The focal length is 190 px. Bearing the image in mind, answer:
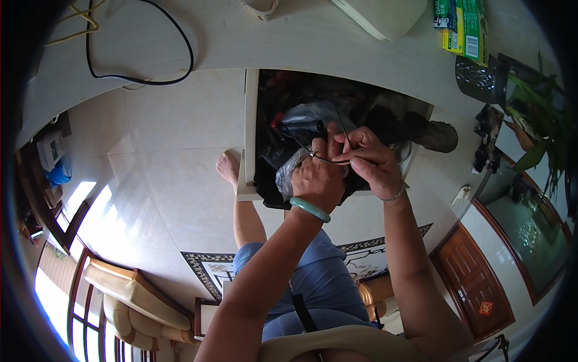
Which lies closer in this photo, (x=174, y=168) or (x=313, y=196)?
(x=313, y=196)

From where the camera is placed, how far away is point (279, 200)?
12.11 inches

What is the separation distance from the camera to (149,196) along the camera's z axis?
2.374ft

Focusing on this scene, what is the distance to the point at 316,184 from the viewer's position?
0.874ft

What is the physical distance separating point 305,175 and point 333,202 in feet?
0.195

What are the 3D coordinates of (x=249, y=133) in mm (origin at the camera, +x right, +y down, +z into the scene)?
(-79, -68, 296)

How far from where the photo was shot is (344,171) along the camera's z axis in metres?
0.293

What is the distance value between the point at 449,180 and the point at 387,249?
1.321 m

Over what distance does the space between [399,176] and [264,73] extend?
0.303 m

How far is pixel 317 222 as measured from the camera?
0.889ft

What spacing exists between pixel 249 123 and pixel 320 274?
0.392 m

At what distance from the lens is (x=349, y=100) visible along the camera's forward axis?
35.3cm

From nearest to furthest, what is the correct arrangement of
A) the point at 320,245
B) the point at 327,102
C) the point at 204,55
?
the point at 204,55 → the point at 327,102 → the point at 320,245

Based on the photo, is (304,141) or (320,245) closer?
(304,141)

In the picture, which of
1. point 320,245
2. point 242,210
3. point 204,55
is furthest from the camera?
point 242,210

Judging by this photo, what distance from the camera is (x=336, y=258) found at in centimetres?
47.9

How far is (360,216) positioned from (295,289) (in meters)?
0.848

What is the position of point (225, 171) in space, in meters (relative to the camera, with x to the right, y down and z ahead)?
(-0.299, -0.015, 0.740)

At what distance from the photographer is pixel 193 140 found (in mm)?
653

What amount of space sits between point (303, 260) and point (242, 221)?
282 millimetres

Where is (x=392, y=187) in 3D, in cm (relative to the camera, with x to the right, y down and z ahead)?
(13.5, 1.8, 23.7)

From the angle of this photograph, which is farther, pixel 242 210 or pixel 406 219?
pixel 242 210

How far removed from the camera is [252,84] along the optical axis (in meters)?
0.250
